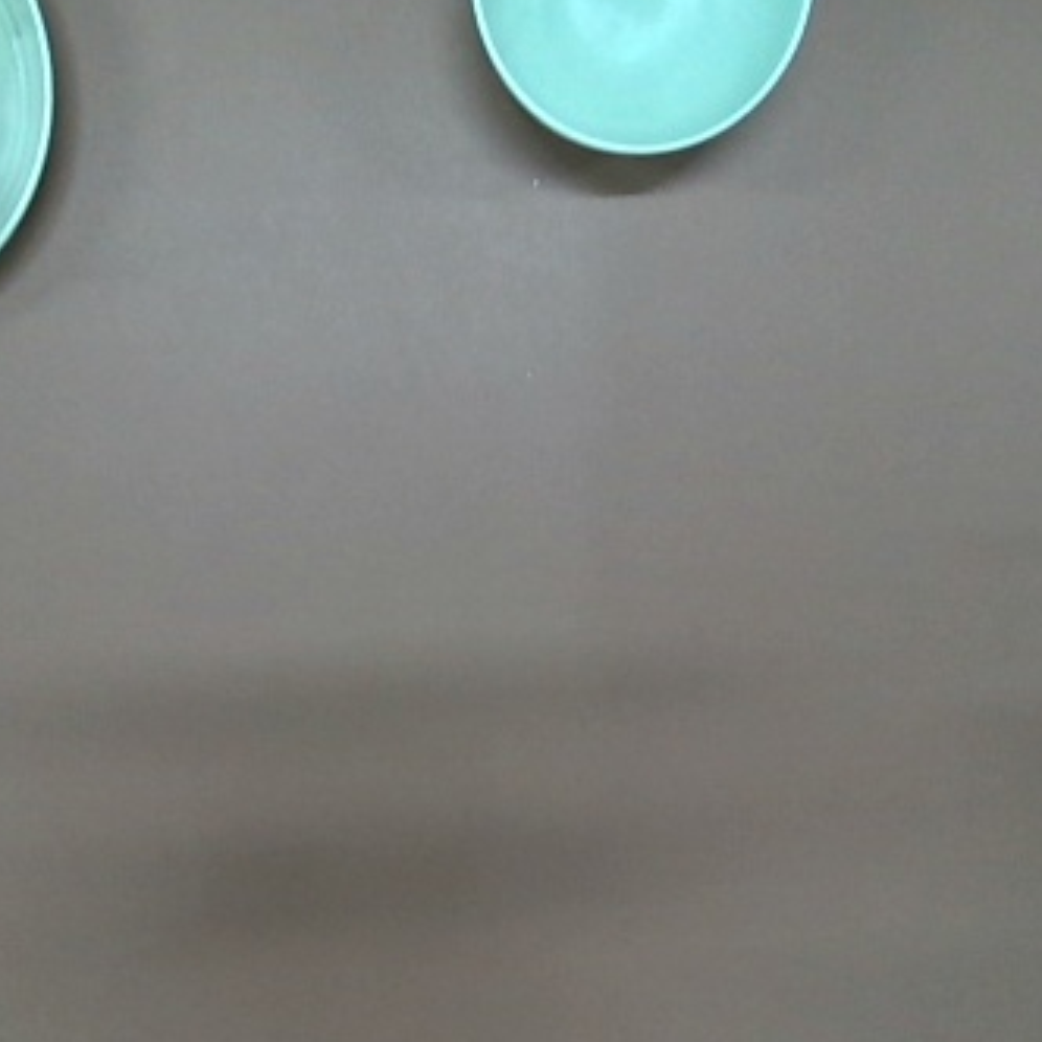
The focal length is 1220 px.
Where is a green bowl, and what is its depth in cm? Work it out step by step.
Location: (641, 23)
Edges: (478, 26), (805, 26)
Apparent size = 805 - 478 = 327 px
Actual size: about 12.9 cm
Depth = focal length * actual size / apparent size = 1220 * 12.9 / 327 = 48.1 cm
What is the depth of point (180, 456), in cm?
55.4
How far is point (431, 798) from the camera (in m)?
0.587
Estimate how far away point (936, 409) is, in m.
0.556
